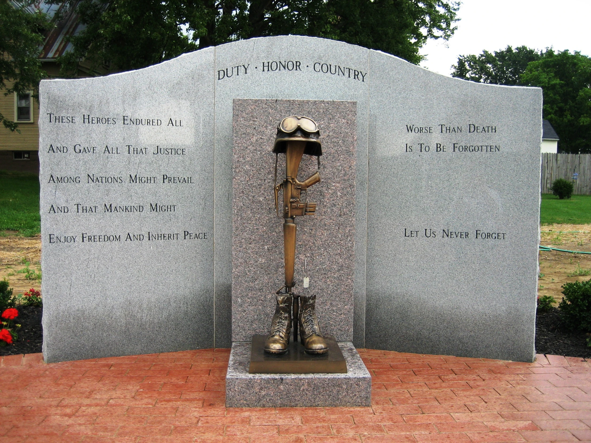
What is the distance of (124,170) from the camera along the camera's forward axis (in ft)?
15.2

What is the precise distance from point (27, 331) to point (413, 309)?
12.6 feet

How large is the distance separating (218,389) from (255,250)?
3.86 feet

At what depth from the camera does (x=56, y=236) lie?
4.47m

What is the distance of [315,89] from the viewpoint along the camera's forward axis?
4812 mm

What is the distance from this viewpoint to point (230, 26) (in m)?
14.8

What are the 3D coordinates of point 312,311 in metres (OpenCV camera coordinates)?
(0.13, 0.71, 4.02)

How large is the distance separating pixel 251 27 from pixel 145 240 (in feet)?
40.8

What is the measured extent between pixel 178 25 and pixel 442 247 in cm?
1178

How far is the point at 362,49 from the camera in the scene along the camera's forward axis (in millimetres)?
4809

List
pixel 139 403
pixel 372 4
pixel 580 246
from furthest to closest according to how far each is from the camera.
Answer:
pixel 372 4 → pixel 580 246 → pixel 139 403

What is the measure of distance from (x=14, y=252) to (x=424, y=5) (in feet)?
56.0

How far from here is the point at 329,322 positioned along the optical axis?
4461mm

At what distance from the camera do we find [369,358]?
185 inches

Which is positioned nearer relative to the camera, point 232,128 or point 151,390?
point 151,390

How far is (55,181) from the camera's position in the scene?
4.45 m

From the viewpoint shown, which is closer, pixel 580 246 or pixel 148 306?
pixel 148 306

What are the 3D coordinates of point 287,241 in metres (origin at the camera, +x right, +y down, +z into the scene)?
(-0.06, 0.16, 3.94)

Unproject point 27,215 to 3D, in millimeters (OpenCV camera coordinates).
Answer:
(-7537, -169, 14273)

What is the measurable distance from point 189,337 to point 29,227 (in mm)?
9607

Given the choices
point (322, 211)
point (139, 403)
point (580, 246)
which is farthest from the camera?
point (580, 246)

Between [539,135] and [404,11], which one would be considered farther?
[404,11]

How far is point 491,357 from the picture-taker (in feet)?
15.7
